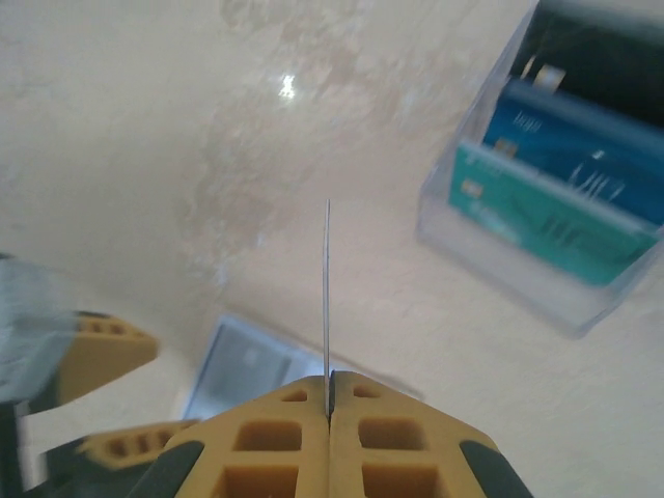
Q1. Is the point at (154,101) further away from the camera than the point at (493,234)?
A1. yes

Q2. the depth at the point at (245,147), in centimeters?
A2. 32.1 centimetres

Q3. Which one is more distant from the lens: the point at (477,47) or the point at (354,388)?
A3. the point at (477,47)

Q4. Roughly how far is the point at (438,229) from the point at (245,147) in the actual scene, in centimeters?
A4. 16.5 centimetres

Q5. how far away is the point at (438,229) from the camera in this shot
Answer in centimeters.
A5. 25.1 centimetres

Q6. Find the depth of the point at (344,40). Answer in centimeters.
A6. 30.5 centimetres

